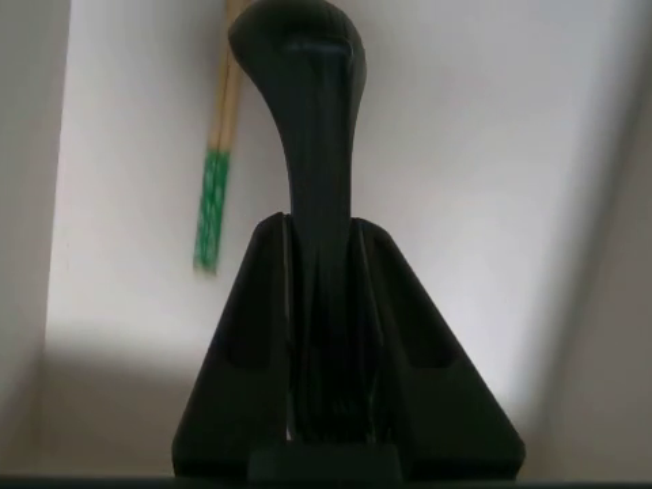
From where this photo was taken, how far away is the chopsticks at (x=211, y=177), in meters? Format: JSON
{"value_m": 0.249}
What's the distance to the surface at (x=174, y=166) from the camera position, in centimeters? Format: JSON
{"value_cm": 24.9}
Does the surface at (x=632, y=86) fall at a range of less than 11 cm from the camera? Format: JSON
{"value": false}
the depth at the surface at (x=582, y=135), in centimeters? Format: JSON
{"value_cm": 26.0}
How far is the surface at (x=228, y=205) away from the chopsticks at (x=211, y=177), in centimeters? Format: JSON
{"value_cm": 1.9}
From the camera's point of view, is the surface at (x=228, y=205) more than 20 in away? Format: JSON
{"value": false}
